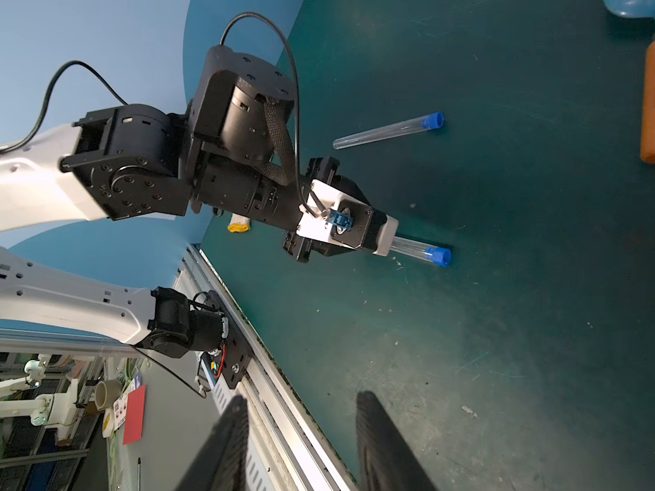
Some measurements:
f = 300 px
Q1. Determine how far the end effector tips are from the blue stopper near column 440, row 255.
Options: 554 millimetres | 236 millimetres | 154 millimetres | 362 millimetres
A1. 236 millimetres

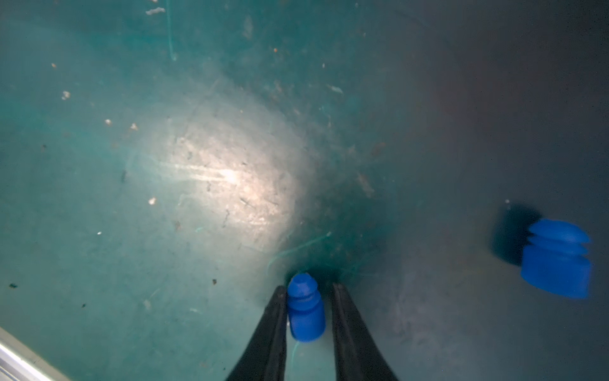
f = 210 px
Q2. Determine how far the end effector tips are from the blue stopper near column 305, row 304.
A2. 11 millimetres

